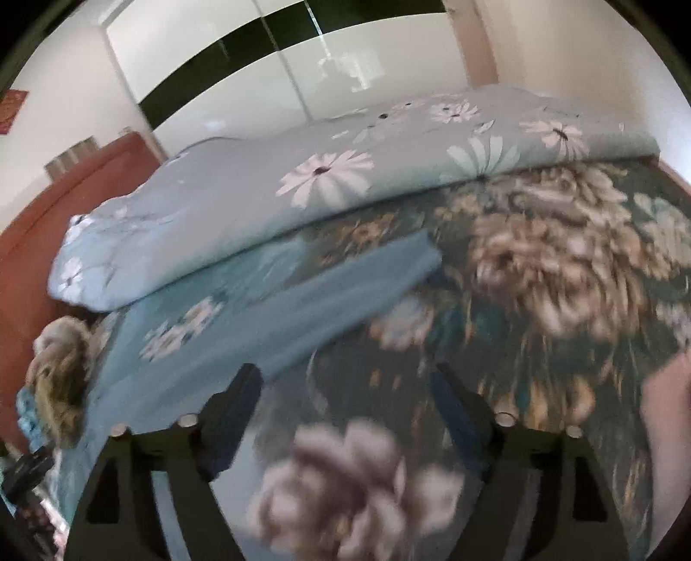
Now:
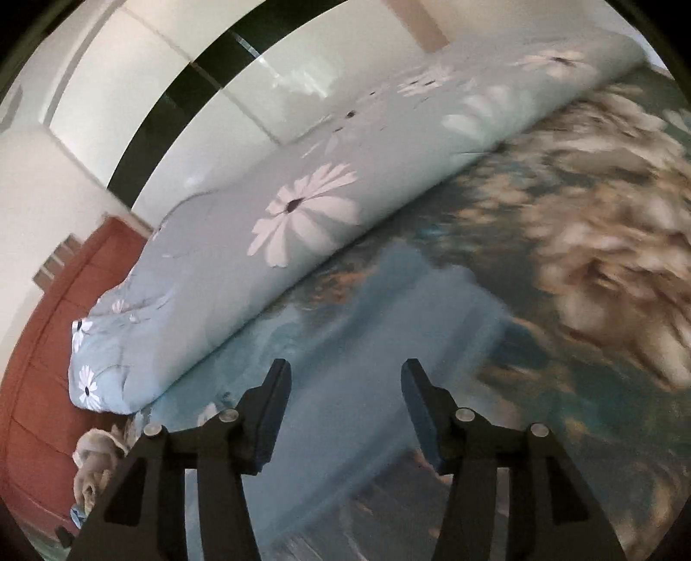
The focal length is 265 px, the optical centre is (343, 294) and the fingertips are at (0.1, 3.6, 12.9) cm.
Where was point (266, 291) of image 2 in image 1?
[281, 224]
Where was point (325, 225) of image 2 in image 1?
[343, 190]
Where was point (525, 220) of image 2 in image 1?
[474, 223]
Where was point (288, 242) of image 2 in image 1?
[311, 194]
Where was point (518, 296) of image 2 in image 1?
[455, 260]
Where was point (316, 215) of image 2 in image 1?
[339, 182]
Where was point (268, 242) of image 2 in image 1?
[295, 190]
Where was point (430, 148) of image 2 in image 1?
[431, 163]
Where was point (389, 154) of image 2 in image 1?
[402, 158]
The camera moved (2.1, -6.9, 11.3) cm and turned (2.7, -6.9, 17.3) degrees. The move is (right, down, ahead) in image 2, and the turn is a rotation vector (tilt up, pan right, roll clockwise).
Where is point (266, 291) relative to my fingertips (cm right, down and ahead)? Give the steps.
Match in image 1: (281, 224)
Lens distortion: too large to triangulate
Depth ≈ 34.1 cm
Right of the camera ≈ -10.1 cm
Down from the camera ≈ -0.4 cm
From the fingertips = (right, down, depth) − fingertips = (-10.1, -0.4, 34.1) − (0.1, 3.6, 12.9) = (-10.2, -4.0, 21.2) cm
Between the fingers? no
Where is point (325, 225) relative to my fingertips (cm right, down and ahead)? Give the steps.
Match in image 1: (343, 190)
Lens distortion: too large to triangulate
Depth ≈ 29.6 cm
Right of the camera ≈ -2.0 cm
Down from the camera ≈ -8.0 cm
From the fingertips = (right, down, depth) − fingertips = (-2.0, -8.0, 29.6) − (0.1, 3.6, 12.9) = (-2.1, -11.6, 16.7) cm
Between the fingers? no
